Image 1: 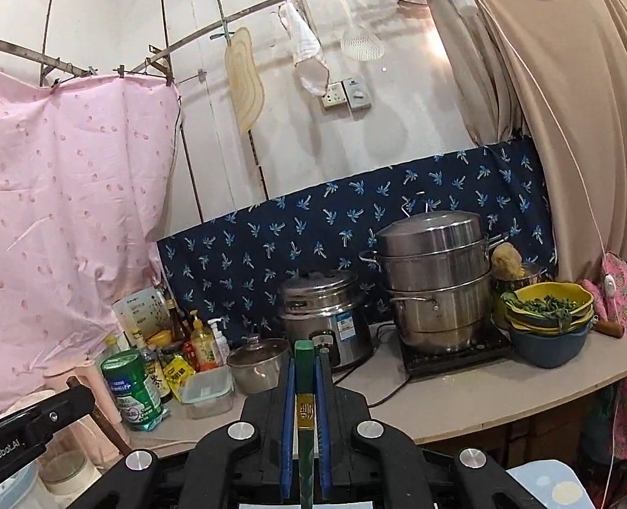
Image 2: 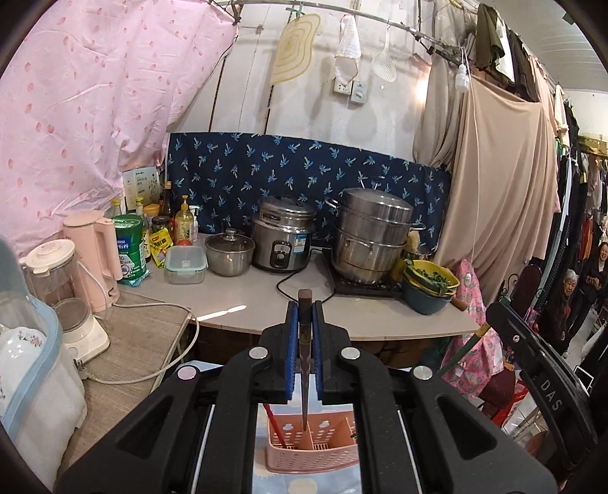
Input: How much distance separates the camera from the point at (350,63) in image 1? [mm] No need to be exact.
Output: 1126
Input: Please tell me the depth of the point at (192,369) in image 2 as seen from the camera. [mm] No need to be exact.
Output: 61
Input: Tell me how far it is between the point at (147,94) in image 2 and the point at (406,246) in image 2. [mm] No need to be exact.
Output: 1234
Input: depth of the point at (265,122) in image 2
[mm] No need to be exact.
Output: 1027
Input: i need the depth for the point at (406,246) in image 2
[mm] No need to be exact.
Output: 945
